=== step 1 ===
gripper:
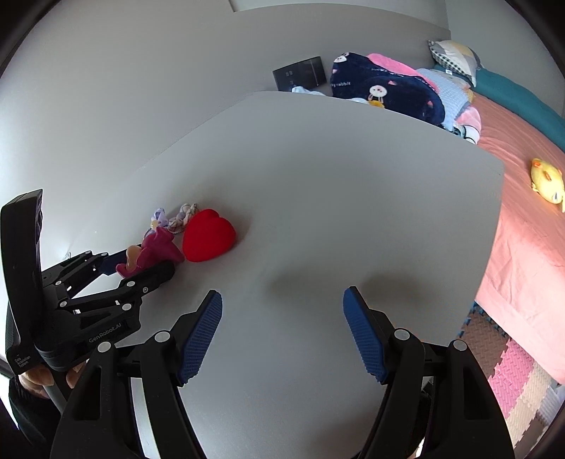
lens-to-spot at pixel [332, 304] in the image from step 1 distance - 5 in
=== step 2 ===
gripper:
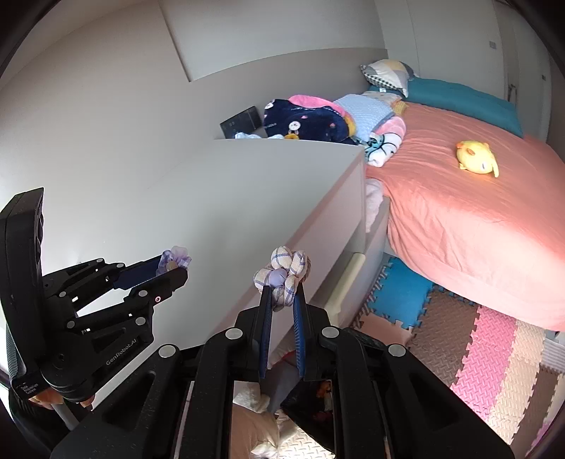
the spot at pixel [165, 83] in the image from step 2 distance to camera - 17 in
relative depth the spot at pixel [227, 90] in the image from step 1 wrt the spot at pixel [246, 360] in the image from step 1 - 10 in
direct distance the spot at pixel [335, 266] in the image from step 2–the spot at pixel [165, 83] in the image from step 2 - 28 in
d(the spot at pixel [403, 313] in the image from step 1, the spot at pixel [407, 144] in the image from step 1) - 7 in
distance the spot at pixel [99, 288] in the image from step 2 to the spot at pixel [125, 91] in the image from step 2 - 21 in
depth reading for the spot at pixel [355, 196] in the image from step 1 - 7 in
